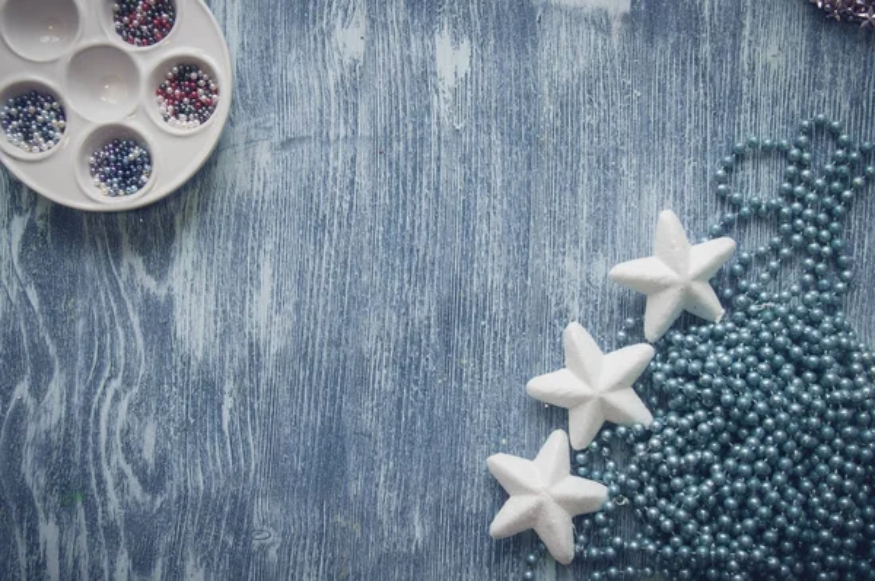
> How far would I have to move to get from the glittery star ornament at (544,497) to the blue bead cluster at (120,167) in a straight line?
23.6 cm.
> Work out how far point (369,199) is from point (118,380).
14.2 cm.
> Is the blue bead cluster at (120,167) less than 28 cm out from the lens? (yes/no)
No.
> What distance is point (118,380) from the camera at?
53.7 cm.
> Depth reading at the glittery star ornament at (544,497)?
50.5 cm.
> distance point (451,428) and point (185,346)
12.7 cm.
